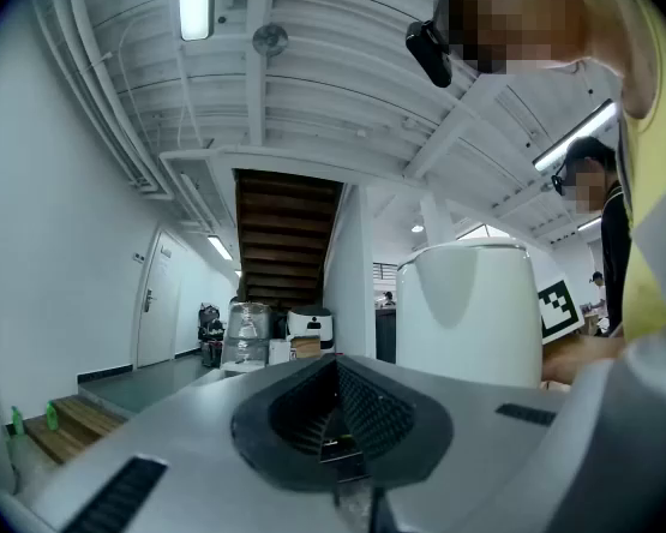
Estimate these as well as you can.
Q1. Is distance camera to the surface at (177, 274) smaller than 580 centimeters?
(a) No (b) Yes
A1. b

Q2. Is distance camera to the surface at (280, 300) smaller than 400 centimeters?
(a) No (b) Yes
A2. b

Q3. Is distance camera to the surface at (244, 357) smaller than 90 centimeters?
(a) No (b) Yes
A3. a

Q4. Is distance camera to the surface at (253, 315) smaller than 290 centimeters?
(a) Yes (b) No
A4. a

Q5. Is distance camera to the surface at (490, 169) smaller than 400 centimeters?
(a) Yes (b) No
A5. a

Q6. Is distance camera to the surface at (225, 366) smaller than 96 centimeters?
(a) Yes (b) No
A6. b

